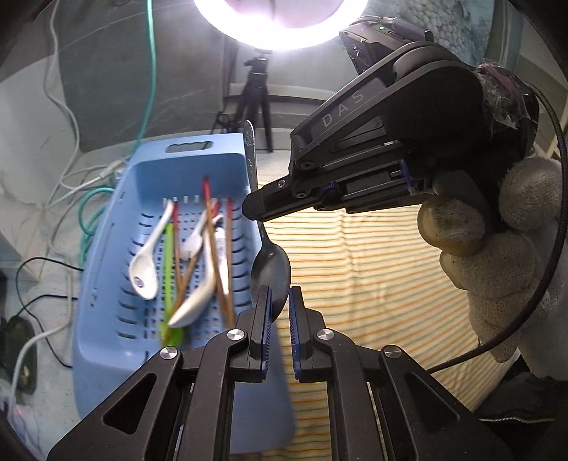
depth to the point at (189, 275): 236mm
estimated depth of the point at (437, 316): 212mm
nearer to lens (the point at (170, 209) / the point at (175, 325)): the point at (175, 325)
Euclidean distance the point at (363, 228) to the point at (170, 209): 271mm
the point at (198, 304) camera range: 198mm
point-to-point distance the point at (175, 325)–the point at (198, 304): 33mm
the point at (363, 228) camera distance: 287mm
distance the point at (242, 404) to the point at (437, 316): 248mm
